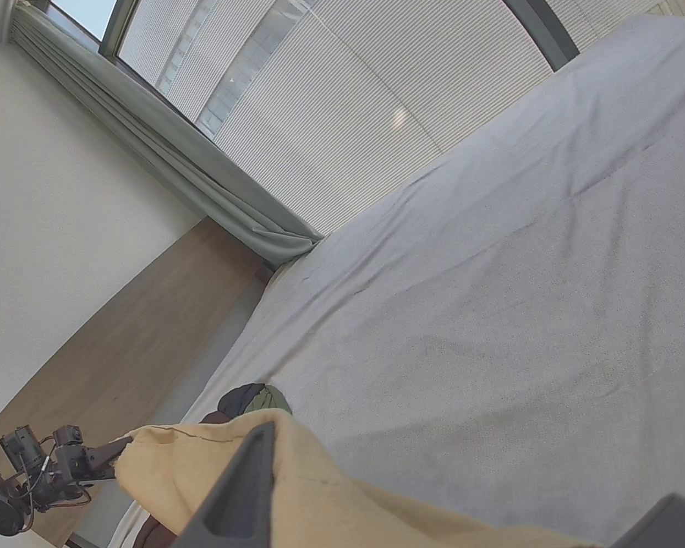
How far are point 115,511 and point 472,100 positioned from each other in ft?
6.281

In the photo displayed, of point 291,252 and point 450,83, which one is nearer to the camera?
point 450,83

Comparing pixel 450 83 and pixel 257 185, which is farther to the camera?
pixel 257 185

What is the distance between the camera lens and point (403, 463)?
0.295 metres

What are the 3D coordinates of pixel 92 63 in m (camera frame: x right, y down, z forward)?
(-1.179, -1.091, 0.856)

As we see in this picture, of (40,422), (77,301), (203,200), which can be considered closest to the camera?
(40,422)

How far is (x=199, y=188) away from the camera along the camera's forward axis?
1.214 metres

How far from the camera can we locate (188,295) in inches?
42.73

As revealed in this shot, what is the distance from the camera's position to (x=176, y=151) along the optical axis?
1.139 m

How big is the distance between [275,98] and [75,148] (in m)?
1.055

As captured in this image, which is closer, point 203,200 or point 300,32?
point 300,32

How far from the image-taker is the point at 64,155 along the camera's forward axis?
895 millimetres

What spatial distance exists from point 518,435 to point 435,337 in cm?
19.2

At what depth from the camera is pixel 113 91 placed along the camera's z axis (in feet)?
3.122

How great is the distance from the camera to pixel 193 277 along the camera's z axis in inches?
44.92

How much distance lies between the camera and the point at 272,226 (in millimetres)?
1321

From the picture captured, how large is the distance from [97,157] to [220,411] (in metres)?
1.403

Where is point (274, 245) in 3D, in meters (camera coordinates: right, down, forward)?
(-0.321, -0.136, 1.324)

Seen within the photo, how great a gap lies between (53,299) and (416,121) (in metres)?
1.575

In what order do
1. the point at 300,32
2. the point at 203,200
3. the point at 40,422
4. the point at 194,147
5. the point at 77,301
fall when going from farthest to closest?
the point at 203,200 → the point at 194,147 → the point at 300,32 → the point at 77,301 → the point at 40,422

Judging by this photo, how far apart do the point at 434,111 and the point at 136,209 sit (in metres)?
1.400

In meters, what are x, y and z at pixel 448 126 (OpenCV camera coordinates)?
(0.451, -0.588, 1.084)

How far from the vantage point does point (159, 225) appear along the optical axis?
3.869ft
